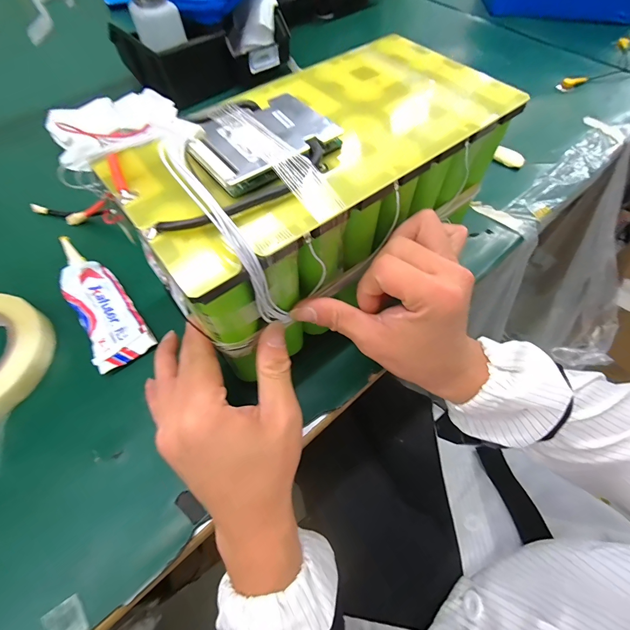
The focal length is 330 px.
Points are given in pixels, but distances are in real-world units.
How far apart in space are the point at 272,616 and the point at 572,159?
0.551 metres

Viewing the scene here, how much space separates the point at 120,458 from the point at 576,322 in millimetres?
724

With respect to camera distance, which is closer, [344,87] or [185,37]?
[344,87]

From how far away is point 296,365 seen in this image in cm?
39.3

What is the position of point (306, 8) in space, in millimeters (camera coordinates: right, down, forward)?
(-15, -547, 588)

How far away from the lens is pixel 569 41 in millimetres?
567

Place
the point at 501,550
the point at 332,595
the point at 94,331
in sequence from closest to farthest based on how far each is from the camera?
1. the point at 332,595
2. the point at 94,331
3. the point at 501,550

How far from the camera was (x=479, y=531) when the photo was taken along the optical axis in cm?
35.6

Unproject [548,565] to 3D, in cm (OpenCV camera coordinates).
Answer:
(17.7, 18.9, 25.0)

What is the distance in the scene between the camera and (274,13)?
1.597 ft

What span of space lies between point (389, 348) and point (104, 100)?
0.507 meters

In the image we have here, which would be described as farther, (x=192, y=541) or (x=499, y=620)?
(x=499, y=620)

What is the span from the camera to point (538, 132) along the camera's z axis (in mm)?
439

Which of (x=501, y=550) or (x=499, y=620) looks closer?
(x=499, y=620)

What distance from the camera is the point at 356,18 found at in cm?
63.0

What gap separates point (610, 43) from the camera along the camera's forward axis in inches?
22.42

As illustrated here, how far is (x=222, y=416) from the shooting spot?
186mm

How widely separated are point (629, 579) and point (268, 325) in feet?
0.958

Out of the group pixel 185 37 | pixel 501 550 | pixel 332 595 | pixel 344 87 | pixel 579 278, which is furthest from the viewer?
pixel 579 278

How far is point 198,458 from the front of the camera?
185 mm

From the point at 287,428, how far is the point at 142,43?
0.532 metres

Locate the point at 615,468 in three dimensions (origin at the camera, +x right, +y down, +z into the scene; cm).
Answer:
(24.0, 12.3, 26.3)

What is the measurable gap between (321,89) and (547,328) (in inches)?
23.58
